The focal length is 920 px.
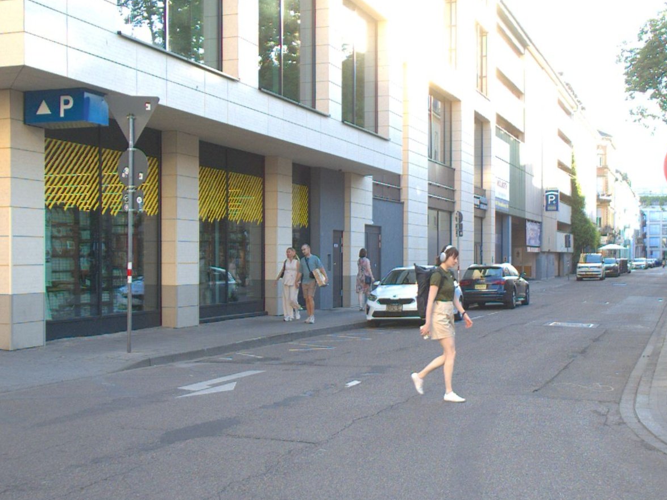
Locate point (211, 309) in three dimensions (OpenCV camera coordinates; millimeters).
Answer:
(-2988, 1402, 22689)

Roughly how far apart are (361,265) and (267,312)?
4602mm

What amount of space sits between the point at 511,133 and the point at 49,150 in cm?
4595

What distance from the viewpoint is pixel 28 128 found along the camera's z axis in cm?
1437

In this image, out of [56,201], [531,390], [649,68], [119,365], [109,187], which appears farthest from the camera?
[649,68]

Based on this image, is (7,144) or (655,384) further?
(7,144)

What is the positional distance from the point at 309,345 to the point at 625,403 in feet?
27.9

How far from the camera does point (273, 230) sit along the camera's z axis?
23.2 m

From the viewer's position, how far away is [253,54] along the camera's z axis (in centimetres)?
1857

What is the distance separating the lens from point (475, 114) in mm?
43367

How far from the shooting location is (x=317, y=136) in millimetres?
21711

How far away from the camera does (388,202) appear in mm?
31633

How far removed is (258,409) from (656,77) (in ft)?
110

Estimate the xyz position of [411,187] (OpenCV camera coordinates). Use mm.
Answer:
(2837, -2166, 33372)

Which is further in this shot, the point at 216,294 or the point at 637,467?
the point at 216,294

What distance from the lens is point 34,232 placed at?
1452 cm

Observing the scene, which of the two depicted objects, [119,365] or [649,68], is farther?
[649,68]

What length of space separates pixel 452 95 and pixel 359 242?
1343 cm

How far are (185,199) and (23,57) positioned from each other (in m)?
6.60

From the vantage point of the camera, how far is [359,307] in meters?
28.0

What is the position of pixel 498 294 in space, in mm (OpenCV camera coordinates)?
(5379, 1391, 29659)

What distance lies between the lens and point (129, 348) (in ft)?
52.1

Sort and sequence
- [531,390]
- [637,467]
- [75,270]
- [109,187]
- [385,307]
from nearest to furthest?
[637,467], [531,390], [109,187], [385,307], [75,270]
